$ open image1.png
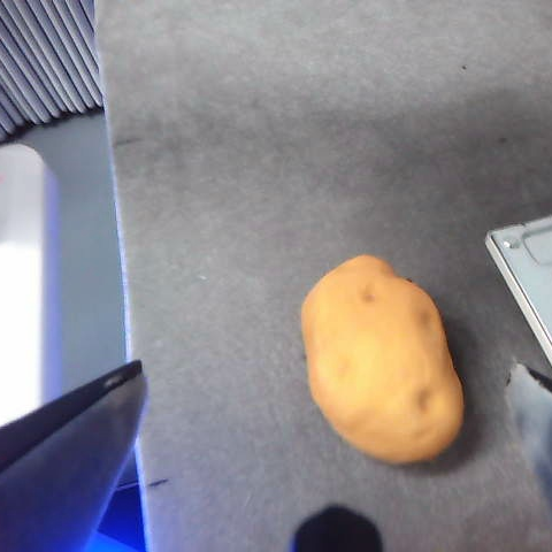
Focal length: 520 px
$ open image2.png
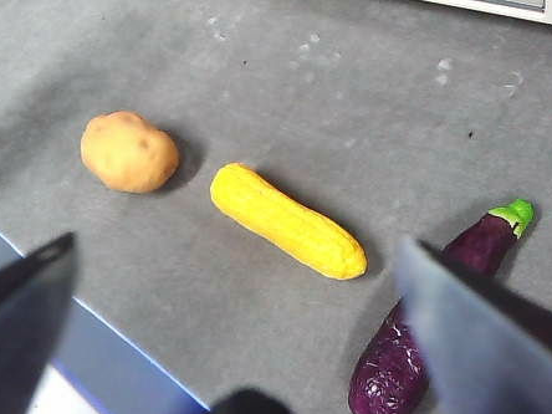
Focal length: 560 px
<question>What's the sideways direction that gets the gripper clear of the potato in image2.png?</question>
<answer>Right</answer>
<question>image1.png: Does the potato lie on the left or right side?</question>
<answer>Right</answer>
